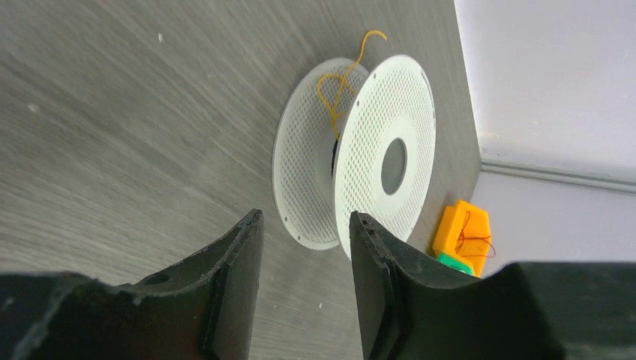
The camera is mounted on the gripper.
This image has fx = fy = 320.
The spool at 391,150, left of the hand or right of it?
Right.

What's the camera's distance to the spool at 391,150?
Around 298 mm.

